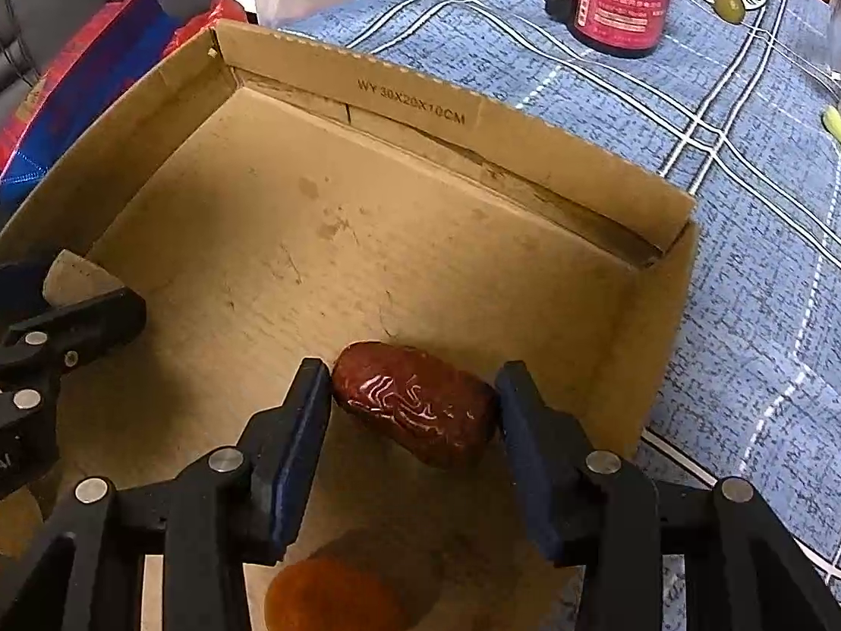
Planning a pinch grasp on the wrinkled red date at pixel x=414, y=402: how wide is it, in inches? Around 0.9 inches.
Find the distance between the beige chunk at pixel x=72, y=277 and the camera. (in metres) Around 0.126 metres.
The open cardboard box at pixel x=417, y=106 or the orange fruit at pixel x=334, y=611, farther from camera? The open cardboard box.
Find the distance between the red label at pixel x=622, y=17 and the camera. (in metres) Around 0.196 metres.
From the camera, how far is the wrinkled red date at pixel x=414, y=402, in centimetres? Around 10.3 centimetres.
